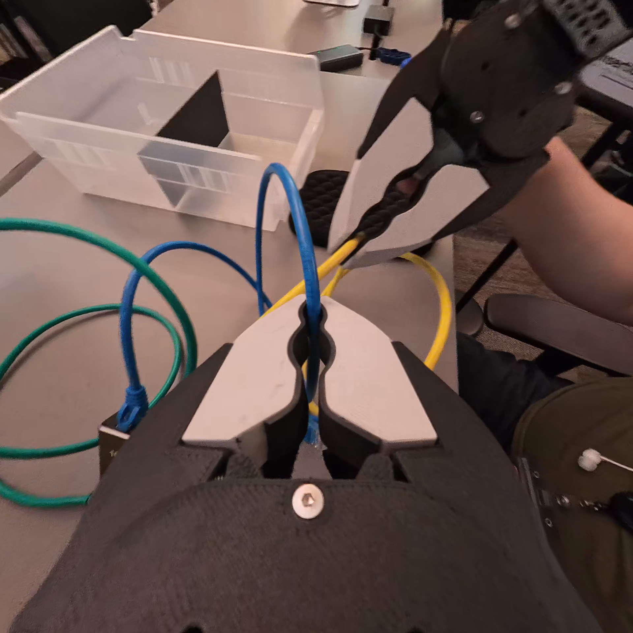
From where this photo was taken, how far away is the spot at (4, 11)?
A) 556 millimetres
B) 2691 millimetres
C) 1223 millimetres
C
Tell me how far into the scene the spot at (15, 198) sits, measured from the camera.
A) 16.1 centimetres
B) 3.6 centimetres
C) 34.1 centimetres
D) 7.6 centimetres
C
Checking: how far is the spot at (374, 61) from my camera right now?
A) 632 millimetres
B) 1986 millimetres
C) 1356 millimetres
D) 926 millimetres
A
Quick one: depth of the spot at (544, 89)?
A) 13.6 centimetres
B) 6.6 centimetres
A
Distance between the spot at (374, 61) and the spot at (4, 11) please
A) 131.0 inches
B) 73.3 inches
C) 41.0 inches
B
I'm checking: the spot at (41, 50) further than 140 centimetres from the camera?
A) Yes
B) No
A
